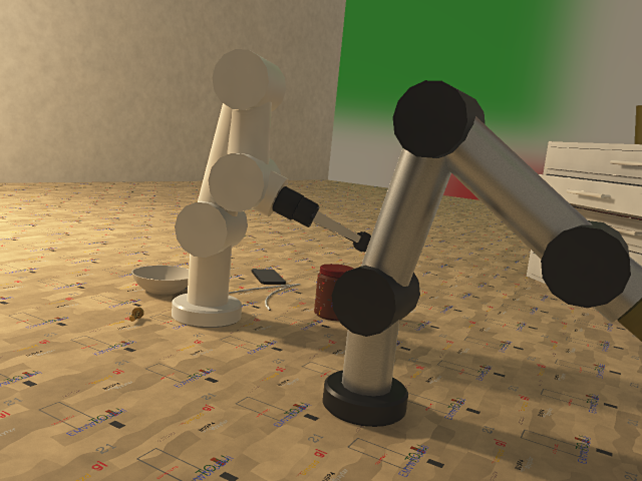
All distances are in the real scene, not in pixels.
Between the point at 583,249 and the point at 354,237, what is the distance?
465 mm

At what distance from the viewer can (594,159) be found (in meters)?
1.66

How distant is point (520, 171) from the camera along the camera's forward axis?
2.257ft

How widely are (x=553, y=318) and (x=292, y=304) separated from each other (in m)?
0.68

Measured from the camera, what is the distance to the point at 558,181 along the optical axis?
161.8 cm

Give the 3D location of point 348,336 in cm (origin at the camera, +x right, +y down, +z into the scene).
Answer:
(4.0, 13.9, 81.3)

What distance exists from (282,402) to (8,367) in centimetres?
42.2

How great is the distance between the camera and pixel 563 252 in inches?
26.03

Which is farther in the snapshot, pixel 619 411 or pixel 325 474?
pixel 619 411

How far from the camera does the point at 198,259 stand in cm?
111.7

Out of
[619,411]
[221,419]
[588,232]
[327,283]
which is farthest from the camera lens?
[327,283]

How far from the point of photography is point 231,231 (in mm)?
1097

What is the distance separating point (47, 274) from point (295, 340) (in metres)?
0.70

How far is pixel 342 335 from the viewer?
114.9cm

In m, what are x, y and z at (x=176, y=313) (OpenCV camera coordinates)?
(-0.291, 0.146, 1.126)

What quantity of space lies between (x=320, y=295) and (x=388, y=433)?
0.50 m

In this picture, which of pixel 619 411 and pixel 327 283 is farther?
pixel 327 283

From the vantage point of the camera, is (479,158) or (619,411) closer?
(479,158)

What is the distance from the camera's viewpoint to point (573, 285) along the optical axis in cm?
66.0

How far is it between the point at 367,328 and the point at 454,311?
2.322 ft

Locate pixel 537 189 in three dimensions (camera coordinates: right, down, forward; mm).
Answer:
(263, -62, 682)

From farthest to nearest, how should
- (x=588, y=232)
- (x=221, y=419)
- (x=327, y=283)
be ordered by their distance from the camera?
(x=327, y=283)
(x=221, y=419)
(x=588, y=232)

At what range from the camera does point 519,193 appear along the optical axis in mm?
683
